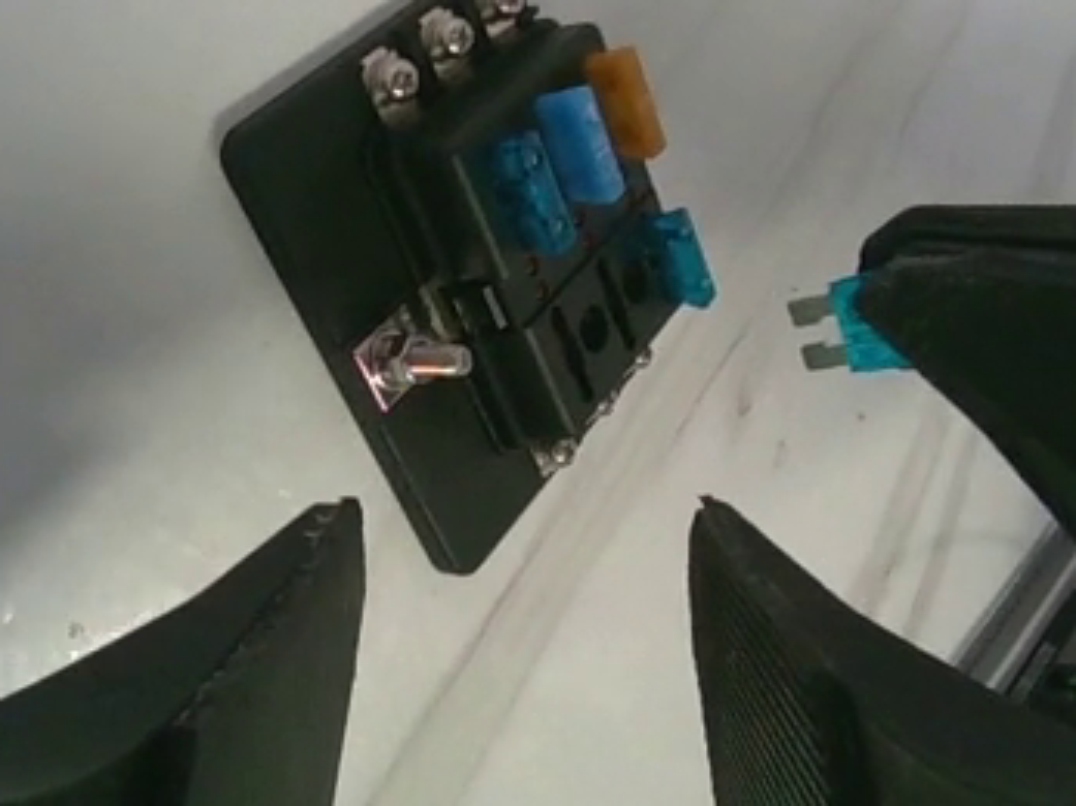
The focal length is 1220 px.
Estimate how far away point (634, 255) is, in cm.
21.5
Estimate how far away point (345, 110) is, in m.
0.181
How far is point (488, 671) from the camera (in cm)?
22.2
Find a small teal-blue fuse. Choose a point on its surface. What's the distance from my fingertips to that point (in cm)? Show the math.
Where the fingertips would meet: pixel (474, 517), depth ~ 15.0 cm
Small teal-blue fuse: pixel (569, 116), depth ~ 18.8 cm
Ahead = object depth - fingertip depth = 18.8 - 15.0 = 3.8 cm
Right of the fingertips ~ 1.3 cm
Down from the fingertips ~ -5.7 cm
Straight-line distance = sqrt(ahead**2 + right**2 + down**2) = sqrt(3.8**2 + 1.3**2 + (-5.7)**2) = 7.0 cm
